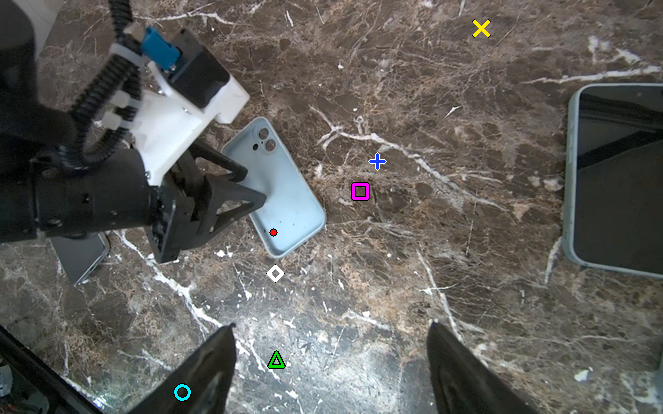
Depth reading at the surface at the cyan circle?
2.5 inches
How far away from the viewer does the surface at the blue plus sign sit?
9.8 inches
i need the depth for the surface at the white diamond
10.0 inches
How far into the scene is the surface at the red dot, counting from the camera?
10.3 inches
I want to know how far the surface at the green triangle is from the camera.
9.4 inches
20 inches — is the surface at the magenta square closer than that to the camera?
Yes
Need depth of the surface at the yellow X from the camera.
9.7 inches
